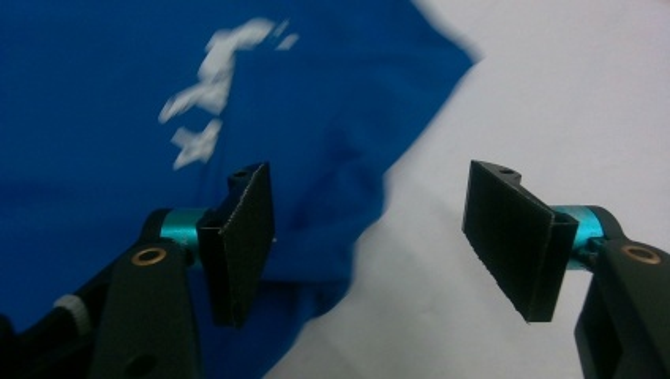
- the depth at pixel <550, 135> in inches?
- roughly 6.6 inches
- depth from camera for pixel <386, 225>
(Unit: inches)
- roughly 5.2 inches
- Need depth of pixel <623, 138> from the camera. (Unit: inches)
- roughly 6.8 inches
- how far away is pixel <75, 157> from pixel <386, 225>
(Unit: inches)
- roughly 4.6 inches
